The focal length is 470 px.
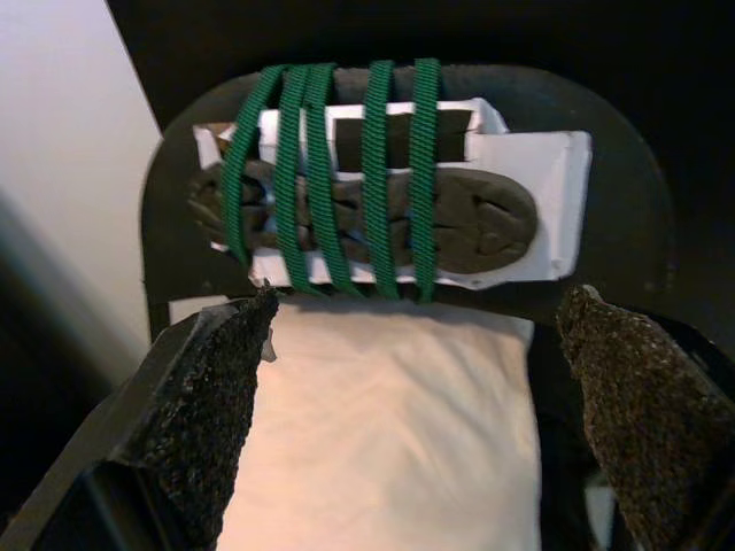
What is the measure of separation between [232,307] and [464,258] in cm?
22.6

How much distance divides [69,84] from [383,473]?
0.441m

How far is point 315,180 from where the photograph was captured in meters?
0.313

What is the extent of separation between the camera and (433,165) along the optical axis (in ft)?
0.951

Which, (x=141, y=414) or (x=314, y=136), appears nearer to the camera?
(x=141, y=414)

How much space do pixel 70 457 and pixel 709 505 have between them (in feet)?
0.281

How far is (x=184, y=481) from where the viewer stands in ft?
0.219

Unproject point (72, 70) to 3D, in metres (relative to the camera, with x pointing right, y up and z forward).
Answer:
(-0.268, 0.182, 0.421)

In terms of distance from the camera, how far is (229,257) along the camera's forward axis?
0.381 metres

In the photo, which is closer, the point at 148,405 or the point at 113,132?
the point at 148,405

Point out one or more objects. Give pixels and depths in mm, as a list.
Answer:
- pillow (391, 436): 303 mm

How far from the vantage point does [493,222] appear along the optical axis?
28.0 cm

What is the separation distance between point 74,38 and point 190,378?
45.5 cm

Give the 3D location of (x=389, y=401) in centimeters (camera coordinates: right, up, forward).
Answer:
(1.6, -9.1, 32.2)

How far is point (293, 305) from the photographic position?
0.403 meters

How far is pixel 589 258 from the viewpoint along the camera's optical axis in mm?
303

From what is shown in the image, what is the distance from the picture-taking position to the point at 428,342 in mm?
366

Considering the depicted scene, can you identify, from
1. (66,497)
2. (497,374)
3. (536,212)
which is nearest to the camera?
(66,497)
